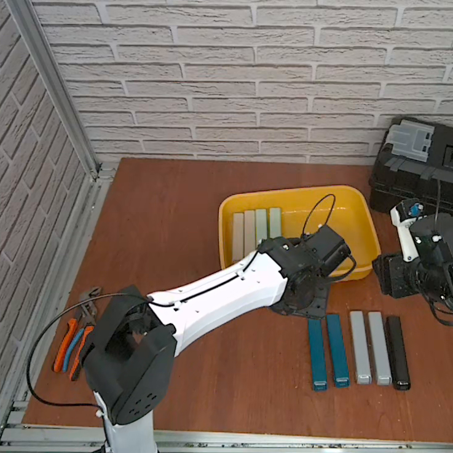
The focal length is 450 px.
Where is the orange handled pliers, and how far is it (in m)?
(72, 324), 0.921 m
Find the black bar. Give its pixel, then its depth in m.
(401, 377), 0.858 m
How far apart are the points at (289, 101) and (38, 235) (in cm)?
66.6
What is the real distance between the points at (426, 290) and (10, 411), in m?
0.806
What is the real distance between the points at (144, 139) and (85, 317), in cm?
49.8
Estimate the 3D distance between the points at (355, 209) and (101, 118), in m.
0.693
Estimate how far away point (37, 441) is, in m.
0.822
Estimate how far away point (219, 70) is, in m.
1.046
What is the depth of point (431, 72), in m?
1.050
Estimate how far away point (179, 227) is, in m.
1.109
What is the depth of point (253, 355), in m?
0.902
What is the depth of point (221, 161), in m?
1.245
